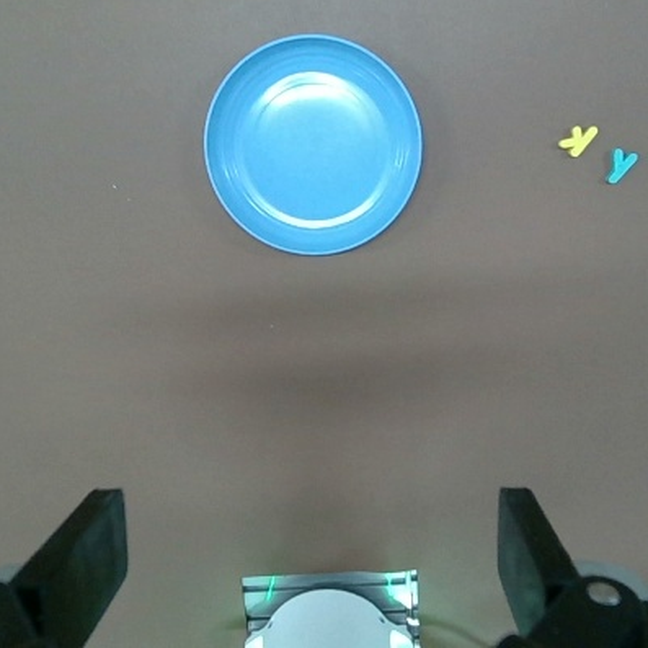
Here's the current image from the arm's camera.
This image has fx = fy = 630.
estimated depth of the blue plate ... 589 millimeters
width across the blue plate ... 200 millimeters
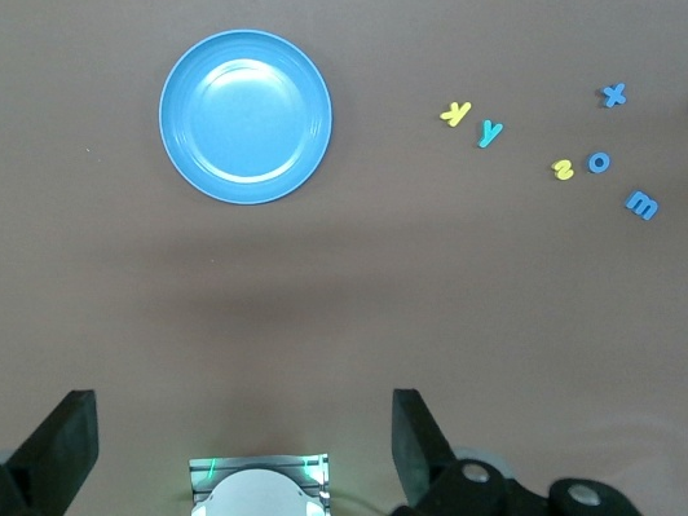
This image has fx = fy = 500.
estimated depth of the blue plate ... 589 millimeters
